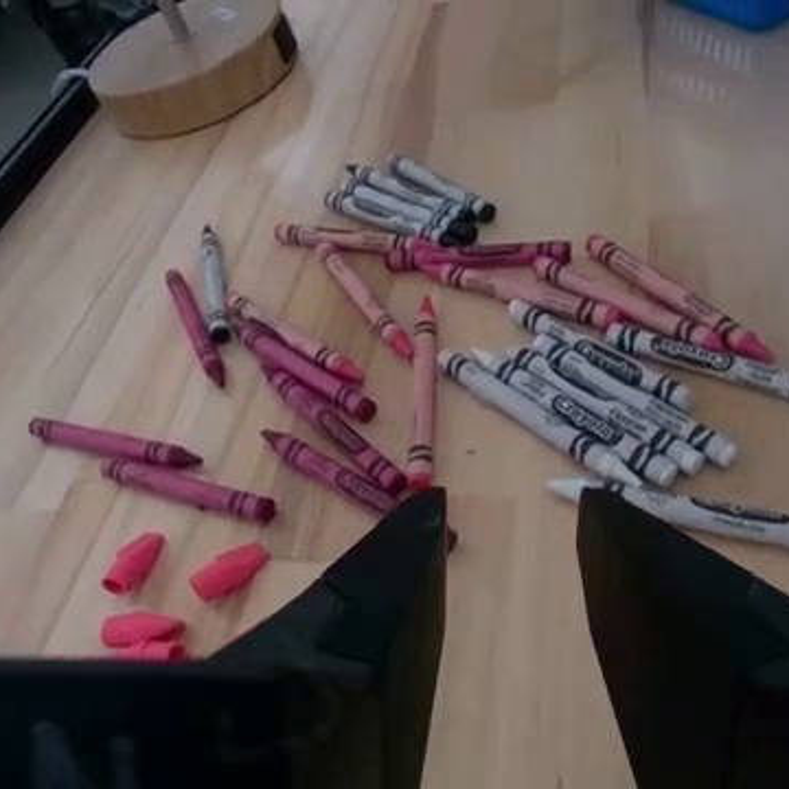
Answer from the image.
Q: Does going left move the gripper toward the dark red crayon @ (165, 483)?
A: yes
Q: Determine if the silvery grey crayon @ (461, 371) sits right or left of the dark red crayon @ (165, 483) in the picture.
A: right
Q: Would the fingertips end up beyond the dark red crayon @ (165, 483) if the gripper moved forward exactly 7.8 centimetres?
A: no
